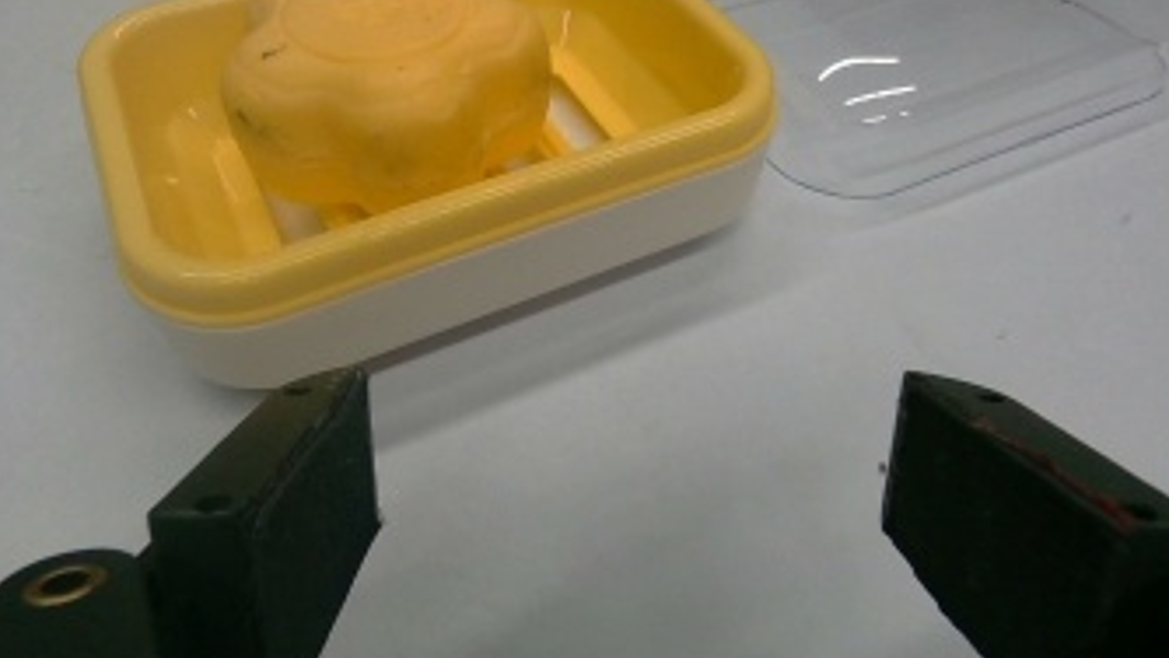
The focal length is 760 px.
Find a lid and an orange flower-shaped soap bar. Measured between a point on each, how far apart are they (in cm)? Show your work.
Lid: at (950, 54), depth ≈ 21.8 cm
Orange flower-shaped soap bar: at (390, 68), depth ≈ 13.6 cm
Offset in the image plane ≈ 14.8 cm
Depth offset = 21.8 − 13.6 = 8.2 cm
Total distance = √(offset in the image plane² + depth offset²) = √(14.8² + 8.2²) = 16.9 cm
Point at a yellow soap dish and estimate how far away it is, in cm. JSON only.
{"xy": [285, 292], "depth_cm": 12.3}
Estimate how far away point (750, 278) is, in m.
0.17
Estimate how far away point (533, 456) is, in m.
0.14
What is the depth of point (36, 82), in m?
0.21
